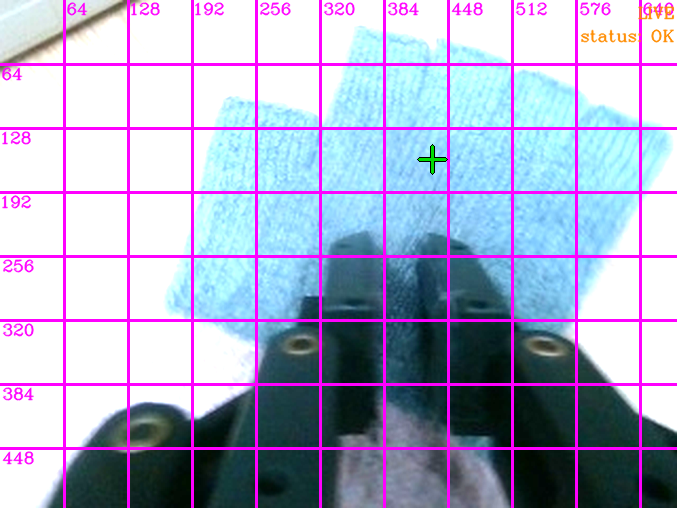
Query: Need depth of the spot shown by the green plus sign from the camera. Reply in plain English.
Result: The spot shown by the green plus sign appears at a camera distance of 10.3 centimeters.
